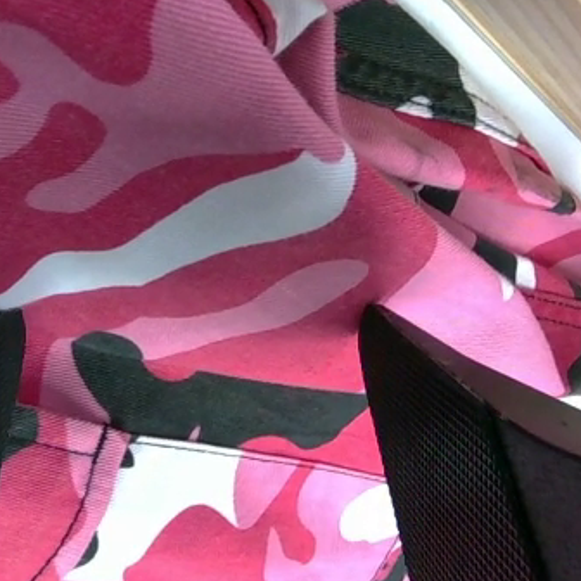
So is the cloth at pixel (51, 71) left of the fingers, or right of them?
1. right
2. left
2. left
